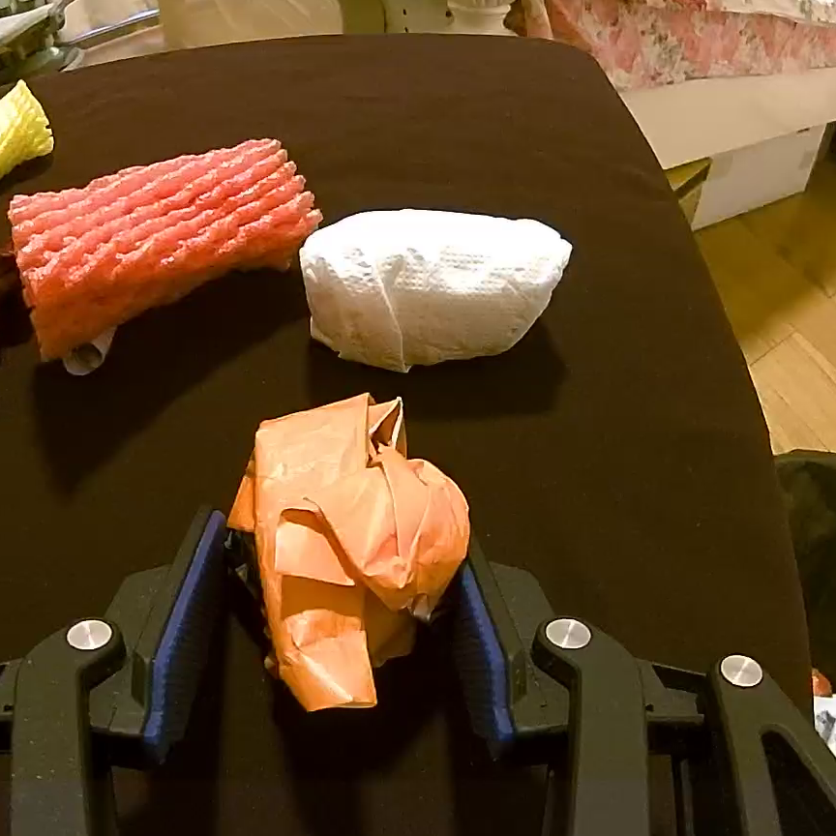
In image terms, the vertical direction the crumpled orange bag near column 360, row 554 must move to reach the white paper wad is up.
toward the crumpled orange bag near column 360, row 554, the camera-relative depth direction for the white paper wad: closer
